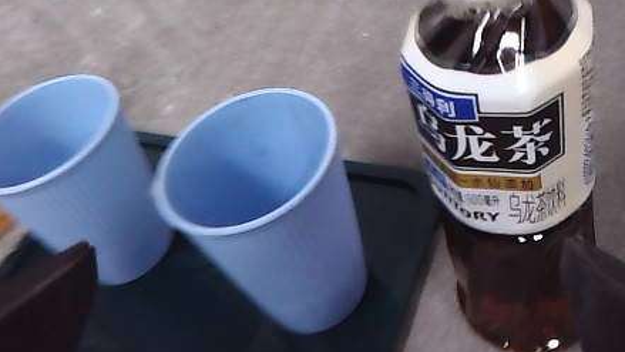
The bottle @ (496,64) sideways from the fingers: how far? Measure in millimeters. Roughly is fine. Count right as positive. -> 46
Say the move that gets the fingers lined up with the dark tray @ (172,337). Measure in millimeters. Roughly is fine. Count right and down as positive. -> -84, 169
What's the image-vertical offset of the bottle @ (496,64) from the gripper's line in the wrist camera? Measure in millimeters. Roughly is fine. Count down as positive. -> -18
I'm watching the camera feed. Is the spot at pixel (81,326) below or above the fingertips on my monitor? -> below
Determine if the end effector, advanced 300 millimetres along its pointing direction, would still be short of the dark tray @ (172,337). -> nope
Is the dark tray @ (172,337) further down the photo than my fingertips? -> yep
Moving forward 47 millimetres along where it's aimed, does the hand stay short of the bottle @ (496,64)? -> yep
